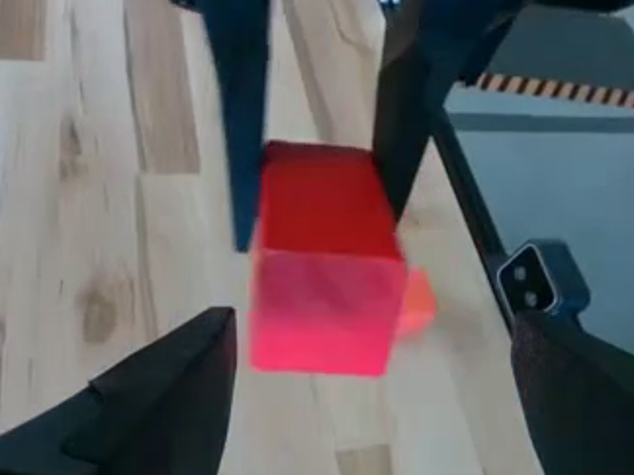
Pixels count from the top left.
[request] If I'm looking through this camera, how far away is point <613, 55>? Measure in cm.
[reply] Roughly 217.4 cm.
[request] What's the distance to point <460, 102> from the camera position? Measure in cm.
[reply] Roughly 187.0 cm.
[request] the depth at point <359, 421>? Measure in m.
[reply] Roughly 0.355 m.
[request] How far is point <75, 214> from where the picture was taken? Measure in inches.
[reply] Roughly 15.1 in.
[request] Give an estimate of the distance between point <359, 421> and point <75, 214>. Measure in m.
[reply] Roughly 0.207 m.
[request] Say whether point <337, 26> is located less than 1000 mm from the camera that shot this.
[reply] Yes.
